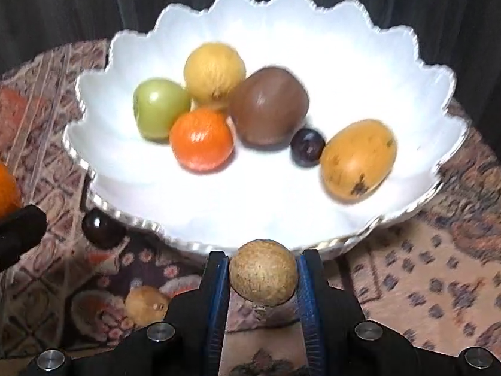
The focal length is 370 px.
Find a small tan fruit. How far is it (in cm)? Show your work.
Position in the image: (263, 270)
Edges: (263, 239), (263, 305)
Size in pixels = 305 − 239 = 66 px
Real size ≈ 2.1 cm
Depth = focal length × real size ÷ size in pixels = 370 × 2.1 ÷ 66 = 11.8 cm
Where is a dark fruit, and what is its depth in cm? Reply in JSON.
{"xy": [101, 226], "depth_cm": 23.0}
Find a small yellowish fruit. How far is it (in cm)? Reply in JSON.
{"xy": [146, 304], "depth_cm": 19.1}
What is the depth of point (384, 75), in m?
0.30
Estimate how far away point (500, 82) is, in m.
0.36
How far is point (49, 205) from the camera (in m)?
0.26
